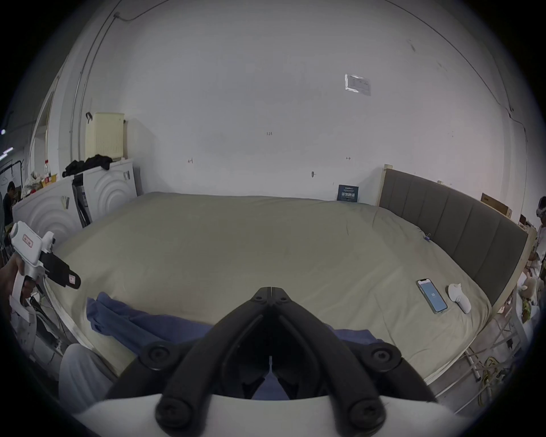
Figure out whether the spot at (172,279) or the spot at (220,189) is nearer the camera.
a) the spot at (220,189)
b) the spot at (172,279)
b
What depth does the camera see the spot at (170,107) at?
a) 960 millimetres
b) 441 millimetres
a
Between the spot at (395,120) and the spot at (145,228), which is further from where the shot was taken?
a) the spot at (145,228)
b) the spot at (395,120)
b
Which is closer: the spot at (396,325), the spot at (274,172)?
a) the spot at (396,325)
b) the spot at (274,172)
a
